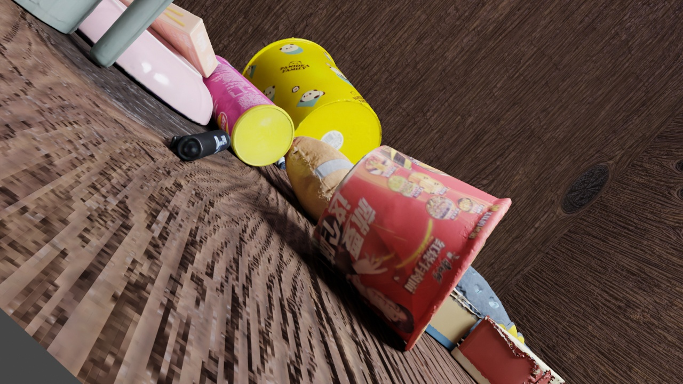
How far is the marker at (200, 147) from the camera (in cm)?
38.8
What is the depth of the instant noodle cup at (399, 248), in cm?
38.7
